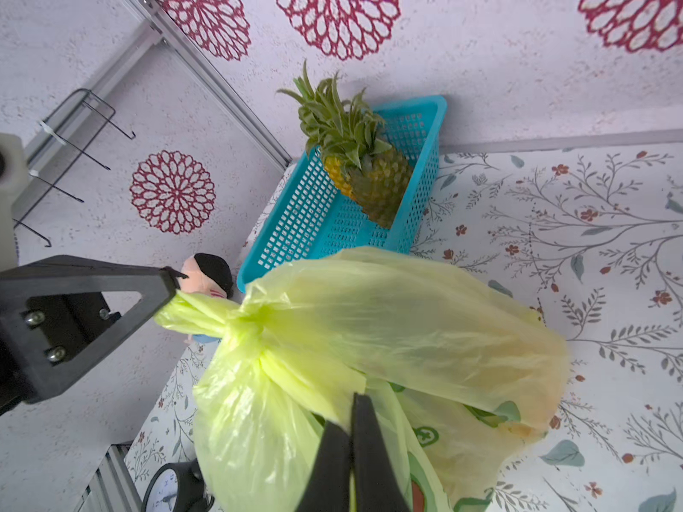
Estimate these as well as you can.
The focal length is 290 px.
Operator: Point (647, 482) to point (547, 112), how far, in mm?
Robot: 413 mm
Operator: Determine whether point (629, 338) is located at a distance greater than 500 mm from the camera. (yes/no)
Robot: No
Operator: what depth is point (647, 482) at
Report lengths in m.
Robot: 0.226 m
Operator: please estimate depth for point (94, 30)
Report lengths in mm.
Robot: 514 mm
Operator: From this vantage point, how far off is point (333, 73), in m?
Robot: 0.513 m
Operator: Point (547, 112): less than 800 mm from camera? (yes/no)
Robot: Yes
